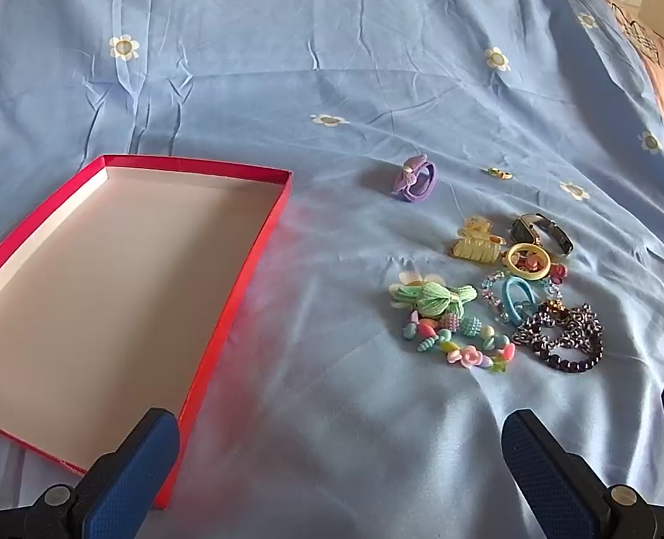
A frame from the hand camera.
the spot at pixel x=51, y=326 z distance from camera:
0.21 m
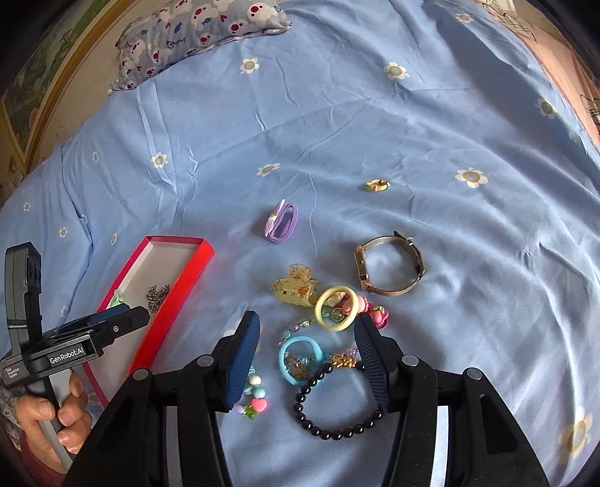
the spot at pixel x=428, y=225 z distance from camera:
0.20 m
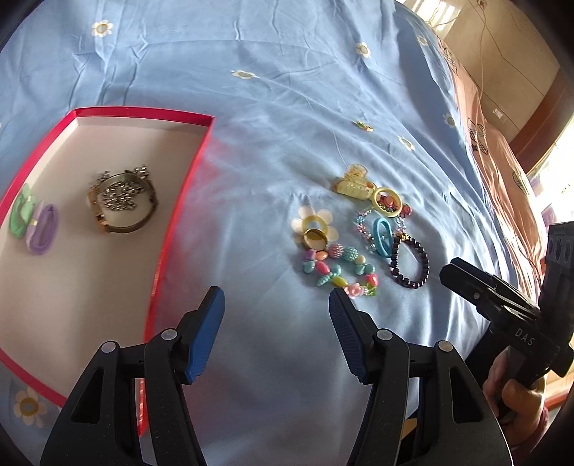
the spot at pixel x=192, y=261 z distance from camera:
0.15 m
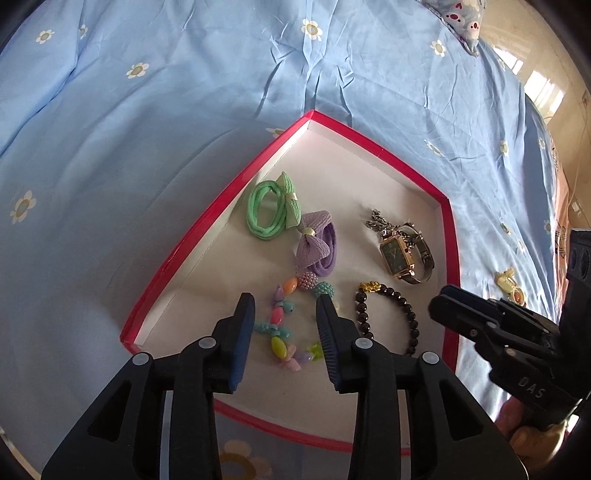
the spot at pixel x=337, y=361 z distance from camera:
0.07 m
